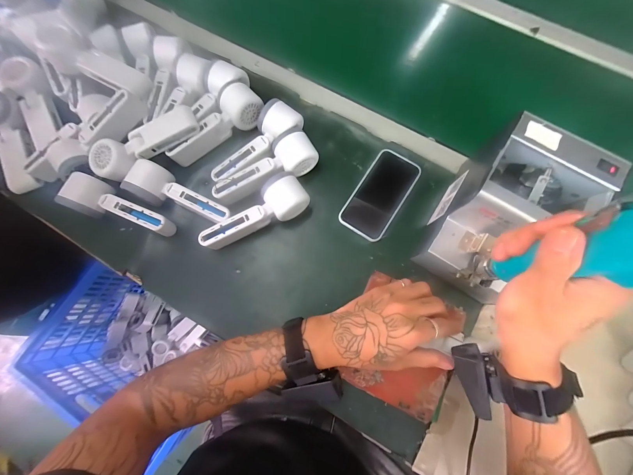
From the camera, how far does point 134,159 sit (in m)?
0.40

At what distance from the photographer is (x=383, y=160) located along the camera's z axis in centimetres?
43.6

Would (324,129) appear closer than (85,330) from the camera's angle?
Yes

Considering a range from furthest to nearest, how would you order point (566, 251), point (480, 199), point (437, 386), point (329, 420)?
point (329, 420), point (437, 386), point (480, 199), point (566, 251)

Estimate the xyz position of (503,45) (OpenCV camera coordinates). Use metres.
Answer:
(0.368, -0.376, 0.529)

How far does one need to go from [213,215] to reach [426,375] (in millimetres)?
355

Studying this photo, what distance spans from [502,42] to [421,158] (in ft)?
1.10

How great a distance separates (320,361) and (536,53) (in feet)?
2.17

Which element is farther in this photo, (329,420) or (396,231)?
(329,420)

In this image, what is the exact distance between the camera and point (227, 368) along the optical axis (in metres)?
0.30

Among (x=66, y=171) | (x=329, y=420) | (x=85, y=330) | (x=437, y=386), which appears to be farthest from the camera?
(x=85, y=330)

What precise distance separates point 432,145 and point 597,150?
203 millimetres

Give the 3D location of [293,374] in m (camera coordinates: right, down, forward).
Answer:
(-0.026, 0.150, 0.298)

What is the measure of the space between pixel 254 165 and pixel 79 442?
35.5 centimetres

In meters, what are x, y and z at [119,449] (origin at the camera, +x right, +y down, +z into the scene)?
(-0.181, 0.195, 0.248)

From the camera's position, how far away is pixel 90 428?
26.0 centimetres

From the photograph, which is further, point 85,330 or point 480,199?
point 85,330

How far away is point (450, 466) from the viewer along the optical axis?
34.5 centimetres

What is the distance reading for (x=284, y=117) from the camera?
406 millimetres

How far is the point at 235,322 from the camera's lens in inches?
16.81

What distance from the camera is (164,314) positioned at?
876 mm

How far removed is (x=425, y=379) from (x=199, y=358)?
275 mm

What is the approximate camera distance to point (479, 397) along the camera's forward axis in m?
0.28
